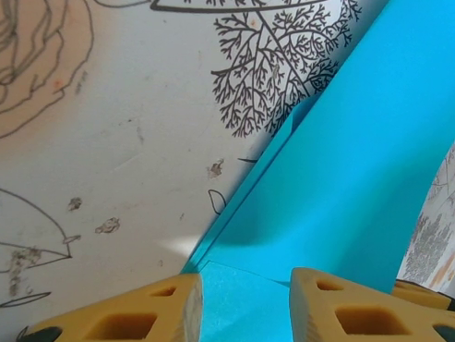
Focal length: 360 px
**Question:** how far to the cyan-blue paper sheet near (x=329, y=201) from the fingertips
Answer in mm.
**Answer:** My estimate: 42 mm.

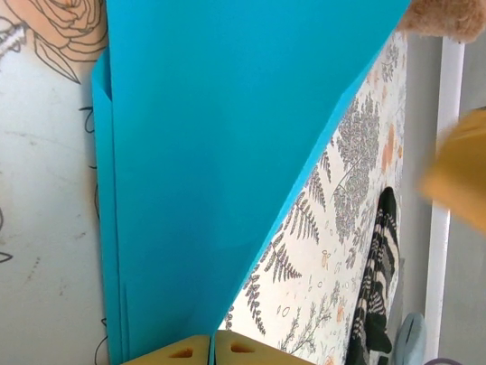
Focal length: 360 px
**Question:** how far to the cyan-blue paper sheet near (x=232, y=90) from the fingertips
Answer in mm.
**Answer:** My estimate: 65 mm.

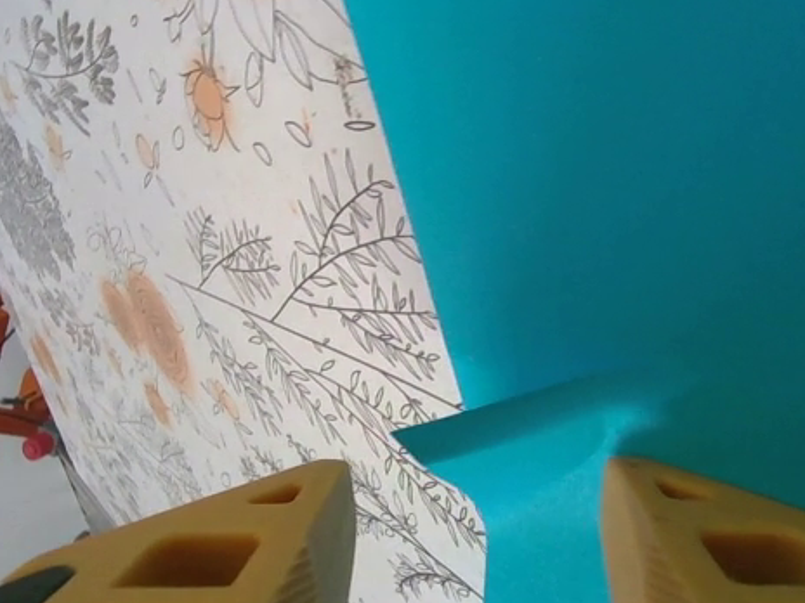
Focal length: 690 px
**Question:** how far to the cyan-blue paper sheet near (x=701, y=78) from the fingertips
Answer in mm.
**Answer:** My estimate: 61 mm.

